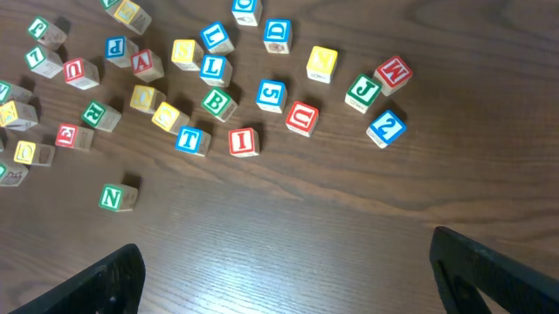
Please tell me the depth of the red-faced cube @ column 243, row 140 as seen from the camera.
Approximately 33.7 cm
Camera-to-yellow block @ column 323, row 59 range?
Approximately 33.4 cm
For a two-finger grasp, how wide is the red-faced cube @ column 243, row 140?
Approximately 3.5 cm
